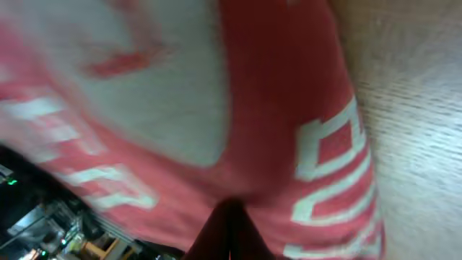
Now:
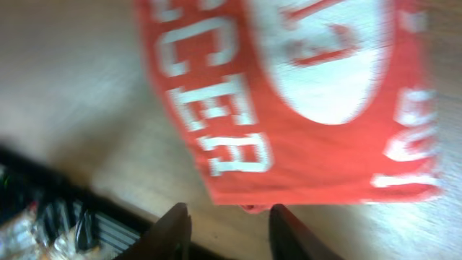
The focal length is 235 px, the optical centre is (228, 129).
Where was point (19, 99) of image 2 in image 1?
out of view
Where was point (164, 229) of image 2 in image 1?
on the gripper
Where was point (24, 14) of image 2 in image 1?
out of view
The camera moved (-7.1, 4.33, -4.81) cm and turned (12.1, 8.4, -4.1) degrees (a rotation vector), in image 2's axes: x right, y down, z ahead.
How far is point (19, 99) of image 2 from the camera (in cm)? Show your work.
Same point in image 1: out of view, so can't triangulate
Depth by eye ≈ 30.8 cm
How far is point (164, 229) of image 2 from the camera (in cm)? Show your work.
Same point in image 1: it moves with the camera, so can't triangulate
Depth by eye ≈ 6.9 cm
